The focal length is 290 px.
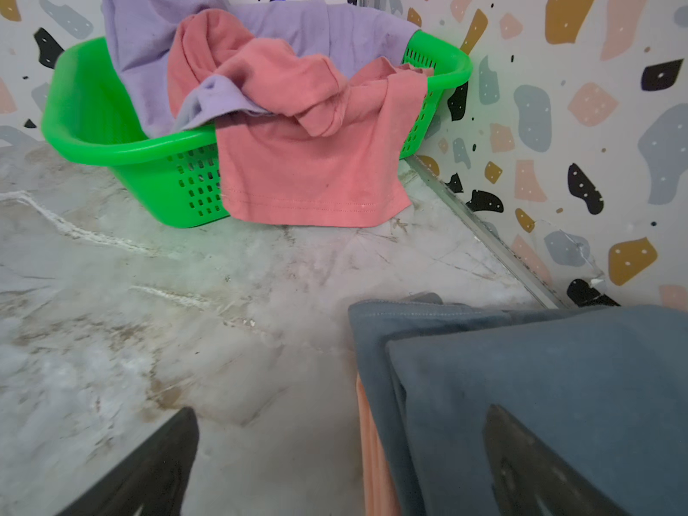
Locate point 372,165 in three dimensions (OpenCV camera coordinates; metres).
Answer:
(0.025, -0.075, 0.250)

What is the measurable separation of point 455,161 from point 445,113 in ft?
0.19

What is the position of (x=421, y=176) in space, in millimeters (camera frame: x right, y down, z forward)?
(88, -87, 330)

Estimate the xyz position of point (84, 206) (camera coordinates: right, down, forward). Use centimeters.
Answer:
(-25.9, -4.8, 28.7)

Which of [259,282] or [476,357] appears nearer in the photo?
[476,357]

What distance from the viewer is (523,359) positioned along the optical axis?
0.454 ft

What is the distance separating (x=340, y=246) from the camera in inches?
10.25

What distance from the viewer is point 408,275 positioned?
242 mm

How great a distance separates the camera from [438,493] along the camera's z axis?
0.12 m

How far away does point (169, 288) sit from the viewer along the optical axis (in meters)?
0.23

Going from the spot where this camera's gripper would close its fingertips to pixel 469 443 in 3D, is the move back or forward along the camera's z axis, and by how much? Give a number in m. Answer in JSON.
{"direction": "forward", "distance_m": 0.030}

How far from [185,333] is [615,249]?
33.9 centimetres

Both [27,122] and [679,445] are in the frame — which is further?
[27,122]

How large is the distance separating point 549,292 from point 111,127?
0.45 meters

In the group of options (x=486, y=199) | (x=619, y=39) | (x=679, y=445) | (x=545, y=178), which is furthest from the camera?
(x=486, y=199)

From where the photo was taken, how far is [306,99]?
172 millimetres

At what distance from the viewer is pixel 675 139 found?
0.630 ft

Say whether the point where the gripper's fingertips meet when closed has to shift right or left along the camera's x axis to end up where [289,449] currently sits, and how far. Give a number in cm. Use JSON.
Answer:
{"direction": "left", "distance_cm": 2.9}

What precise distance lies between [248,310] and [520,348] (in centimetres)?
17.5

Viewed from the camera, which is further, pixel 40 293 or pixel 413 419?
pixel 40 293

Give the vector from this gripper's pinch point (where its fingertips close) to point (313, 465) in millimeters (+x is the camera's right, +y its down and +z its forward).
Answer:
(-15, 57, 65)

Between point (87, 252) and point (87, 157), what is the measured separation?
11.3 cm

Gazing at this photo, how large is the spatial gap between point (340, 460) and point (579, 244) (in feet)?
0.86

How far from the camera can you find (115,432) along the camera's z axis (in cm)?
16.7

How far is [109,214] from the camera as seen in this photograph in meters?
0.28

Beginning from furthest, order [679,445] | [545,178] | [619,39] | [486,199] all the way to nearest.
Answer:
[486,199] > [545,178] > [619,39] > [679,445]

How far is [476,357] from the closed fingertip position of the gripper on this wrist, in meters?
0.08
